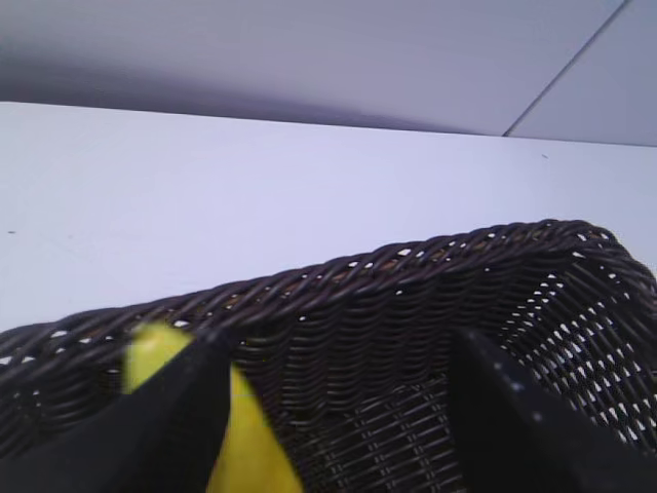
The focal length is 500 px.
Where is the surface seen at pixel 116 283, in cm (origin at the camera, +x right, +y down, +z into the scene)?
(-10.8, 2.6, 25.5)

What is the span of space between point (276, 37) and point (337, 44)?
0.044 m

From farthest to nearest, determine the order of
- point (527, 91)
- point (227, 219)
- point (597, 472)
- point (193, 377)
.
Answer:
point (527, 91) > point (227, 219) > point (193, 377) > point (597, 472)

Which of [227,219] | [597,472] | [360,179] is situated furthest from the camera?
[360,179]

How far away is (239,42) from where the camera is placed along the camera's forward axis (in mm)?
350

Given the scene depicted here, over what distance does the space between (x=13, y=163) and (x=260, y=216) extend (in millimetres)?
134

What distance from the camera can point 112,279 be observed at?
25.5 centimetres

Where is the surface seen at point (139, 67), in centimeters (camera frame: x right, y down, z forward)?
(-13.1, -11.2, 34.5)

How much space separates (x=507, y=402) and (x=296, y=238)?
228 mm

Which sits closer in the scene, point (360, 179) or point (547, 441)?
point (547, 441)

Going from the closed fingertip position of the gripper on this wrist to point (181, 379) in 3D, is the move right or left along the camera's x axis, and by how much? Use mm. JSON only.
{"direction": "left", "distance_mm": 30}

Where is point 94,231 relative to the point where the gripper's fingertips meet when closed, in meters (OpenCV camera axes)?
(-0.126, -0.033, 0.145)

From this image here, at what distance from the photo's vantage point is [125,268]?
26.1 centimetres

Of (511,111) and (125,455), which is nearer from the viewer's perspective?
(125,455)

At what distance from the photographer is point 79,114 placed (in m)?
0.301

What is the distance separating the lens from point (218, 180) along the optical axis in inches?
12.31

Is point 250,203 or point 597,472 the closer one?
point 597,472

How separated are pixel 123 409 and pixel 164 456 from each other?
1.0 centimetres

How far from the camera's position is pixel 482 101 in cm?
43.5

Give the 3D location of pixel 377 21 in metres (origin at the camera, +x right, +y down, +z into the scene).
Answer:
(0.032, -0.147, 0.353)

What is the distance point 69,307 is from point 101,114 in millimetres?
125

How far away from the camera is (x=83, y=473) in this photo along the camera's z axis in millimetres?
63

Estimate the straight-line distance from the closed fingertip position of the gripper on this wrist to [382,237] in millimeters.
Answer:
217

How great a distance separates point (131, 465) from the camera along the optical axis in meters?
0.069

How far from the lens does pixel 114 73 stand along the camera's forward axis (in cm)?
34.5

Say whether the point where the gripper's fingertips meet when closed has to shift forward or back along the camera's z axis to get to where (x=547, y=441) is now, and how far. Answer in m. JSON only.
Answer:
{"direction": "back", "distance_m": 0.045}

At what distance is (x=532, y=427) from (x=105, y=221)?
0.247m
